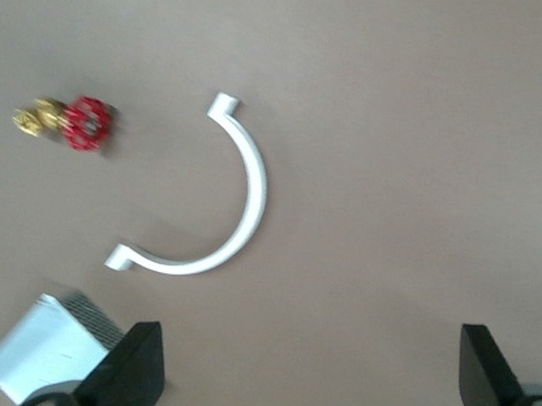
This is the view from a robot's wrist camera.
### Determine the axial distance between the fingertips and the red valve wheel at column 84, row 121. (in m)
0.298 m

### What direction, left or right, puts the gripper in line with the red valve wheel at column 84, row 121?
Left

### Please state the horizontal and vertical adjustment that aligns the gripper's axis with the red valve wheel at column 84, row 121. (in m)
0.225 m left; 0.072 m up

